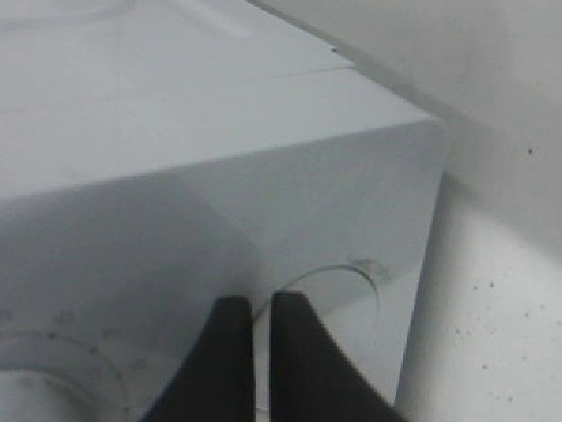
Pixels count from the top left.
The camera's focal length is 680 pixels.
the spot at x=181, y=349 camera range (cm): 12.0
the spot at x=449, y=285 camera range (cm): 16.0
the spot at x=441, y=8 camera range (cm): 15.0
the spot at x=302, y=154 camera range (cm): 11.8
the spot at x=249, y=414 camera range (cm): 8.1
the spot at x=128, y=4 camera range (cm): 18.3
